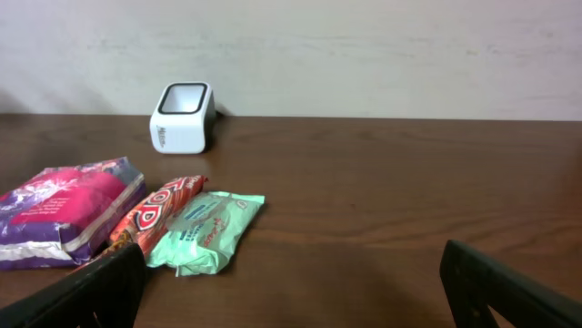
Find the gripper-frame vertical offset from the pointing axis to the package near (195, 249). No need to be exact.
down 12 centimeters
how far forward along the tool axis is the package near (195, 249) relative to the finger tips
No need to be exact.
about 14 centimeters
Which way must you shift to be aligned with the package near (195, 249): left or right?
left
